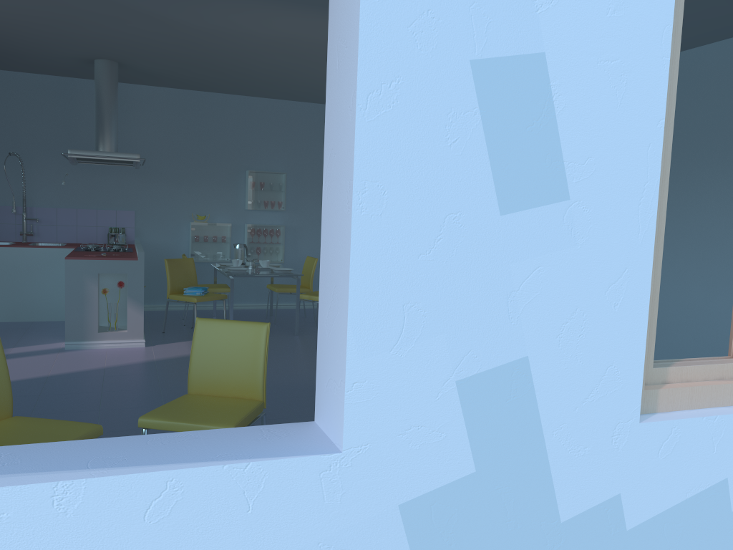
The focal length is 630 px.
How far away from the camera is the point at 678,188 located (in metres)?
4.60

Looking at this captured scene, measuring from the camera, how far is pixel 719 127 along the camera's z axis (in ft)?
14.3

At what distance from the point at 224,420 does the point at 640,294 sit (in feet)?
5.24

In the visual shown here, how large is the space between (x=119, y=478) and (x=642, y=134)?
131cm

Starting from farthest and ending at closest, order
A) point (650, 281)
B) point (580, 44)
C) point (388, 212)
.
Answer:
point (650, 281), point (580, 44), point (388, 212)

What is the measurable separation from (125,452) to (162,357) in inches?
156

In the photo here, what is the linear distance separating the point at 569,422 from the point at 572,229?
0.44m

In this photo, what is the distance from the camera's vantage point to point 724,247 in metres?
4.19

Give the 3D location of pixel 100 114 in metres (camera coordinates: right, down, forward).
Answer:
(-2.45, -1.47, 5.85)

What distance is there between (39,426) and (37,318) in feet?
14.8

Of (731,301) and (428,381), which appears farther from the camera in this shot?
(731,301)

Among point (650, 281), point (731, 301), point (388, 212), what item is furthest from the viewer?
point (731, 301)

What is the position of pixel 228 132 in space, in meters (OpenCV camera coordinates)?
(-1.59, -1.64, 7.34)

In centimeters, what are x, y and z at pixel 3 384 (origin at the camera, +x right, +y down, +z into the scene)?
(-136, 41, 237)

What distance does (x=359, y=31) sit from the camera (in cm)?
119

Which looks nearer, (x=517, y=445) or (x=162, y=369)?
(x=517, y=445)

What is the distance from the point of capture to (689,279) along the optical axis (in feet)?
14.4

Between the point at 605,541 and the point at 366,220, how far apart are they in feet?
3.27

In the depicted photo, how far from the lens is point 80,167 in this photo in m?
6.83

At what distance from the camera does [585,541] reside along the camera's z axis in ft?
4.97

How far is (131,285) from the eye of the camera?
5.27 metres

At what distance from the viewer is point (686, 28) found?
4.19 metres
